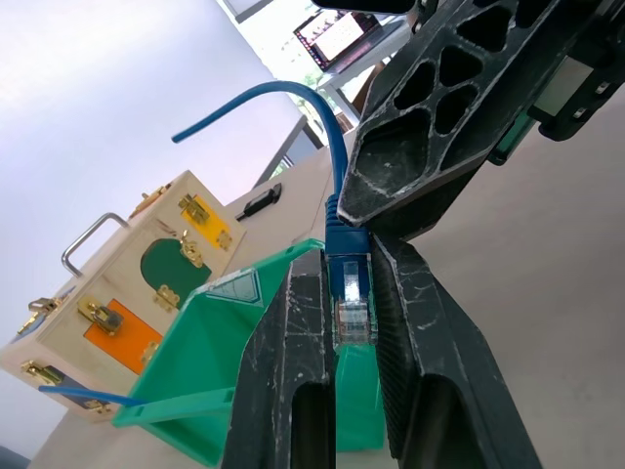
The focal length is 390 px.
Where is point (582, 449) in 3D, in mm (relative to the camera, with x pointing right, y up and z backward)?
(99, -80, -142)

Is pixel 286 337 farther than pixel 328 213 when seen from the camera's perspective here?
No

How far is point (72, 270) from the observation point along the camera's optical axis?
44.2 cm

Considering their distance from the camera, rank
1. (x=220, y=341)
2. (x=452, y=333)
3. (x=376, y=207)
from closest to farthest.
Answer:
(x=452, y=333), (x=376, y=207), (x=220, y=341)

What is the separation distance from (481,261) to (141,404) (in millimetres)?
250

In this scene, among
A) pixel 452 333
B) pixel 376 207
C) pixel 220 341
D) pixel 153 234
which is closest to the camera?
pixel 452 333

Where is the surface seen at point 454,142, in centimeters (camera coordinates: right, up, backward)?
(2.7, 1.8, -7.4)

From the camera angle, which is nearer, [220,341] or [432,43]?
[432,43]

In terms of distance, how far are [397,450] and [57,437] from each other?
1.938 ft

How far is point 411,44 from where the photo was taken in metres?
0.088

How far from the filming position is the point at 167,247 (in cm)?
48.5

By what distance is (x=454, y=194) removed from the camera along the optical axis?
0.333 ft

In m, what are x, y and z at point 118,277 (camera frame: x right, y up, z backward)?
(-0.214, -0.046, -0.423)

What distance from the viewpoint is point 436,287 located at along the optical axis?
7.1 cm

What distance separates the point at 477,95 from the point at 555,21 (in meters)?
0.020

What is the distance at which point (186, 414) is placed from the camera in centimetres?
21.9

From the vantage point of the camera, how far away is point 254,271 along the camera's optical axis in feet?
0.940

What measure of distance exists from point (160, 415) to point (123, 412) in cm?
5.2

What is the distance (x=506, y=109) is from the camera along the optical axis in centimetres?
7.4

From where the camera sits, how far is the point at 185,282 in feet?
1.598

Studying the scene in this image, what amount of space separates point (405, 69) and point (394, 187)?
2.6 cm

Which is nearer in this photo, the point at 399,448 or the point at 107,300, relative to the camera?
the point at 399,448

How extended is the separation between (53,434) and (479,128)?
0.640 m
